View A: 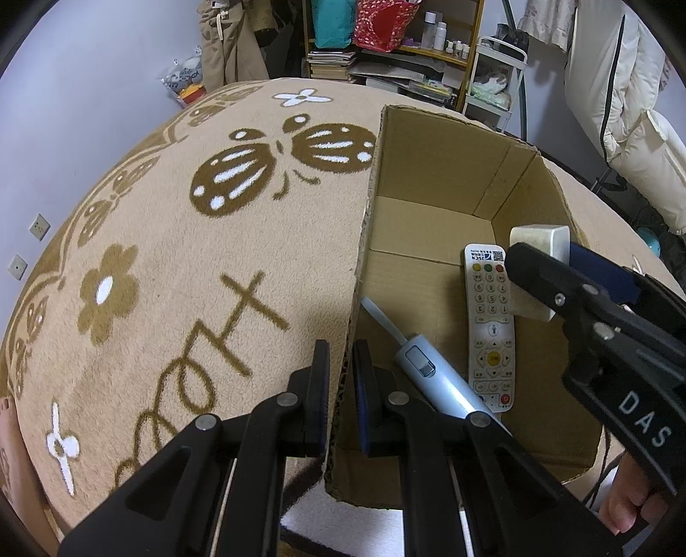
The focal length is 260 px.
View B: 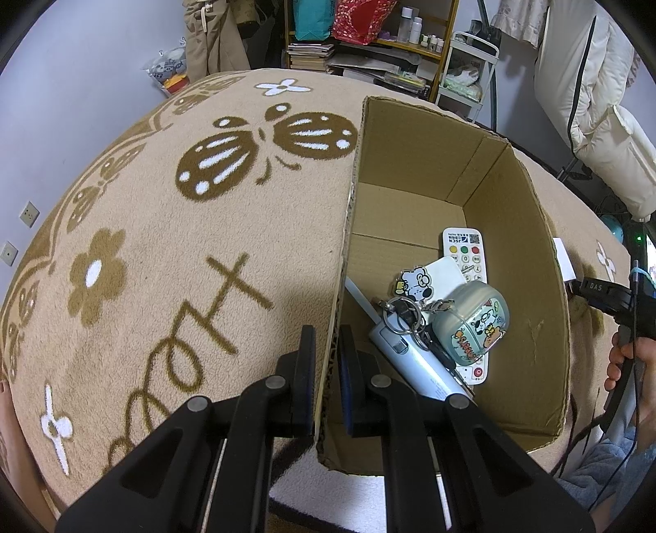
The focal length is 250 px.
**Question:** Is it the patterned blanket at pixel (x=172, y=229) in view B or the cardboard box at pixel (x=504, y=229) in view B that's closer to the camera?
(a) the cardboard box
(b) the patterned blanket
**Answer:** (a)

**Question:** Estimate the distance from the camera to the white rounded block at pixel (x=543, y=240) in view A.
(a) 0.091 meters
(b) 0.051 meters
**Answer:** (a)

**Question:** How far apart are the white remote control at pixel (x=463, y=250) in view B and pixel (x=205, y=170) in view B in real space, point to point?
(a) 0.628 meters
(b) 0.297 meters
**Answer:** (b)

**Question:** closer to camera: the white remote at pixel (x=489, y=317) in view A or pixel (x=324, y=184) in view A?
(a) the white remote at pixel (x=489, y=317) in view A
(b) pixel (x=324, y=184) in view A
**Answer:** (a)

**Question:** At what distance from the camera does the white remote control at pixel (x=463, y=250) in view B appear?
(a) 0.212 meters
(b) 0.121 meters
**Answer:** (a)

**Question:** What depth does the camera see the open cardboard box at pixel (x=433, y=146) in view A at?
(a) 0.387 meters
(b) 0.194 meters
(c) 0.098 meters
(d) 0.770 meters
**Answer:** (b)

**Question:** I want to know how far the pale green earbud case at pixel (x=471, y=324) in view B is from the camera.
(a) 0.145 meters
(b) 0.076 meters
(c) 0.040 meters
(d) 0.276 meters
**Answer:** (a)

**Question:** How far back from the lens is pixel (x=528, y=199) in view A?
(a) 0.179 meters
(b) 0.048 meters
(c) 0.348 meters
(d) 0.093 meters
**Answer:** (a)

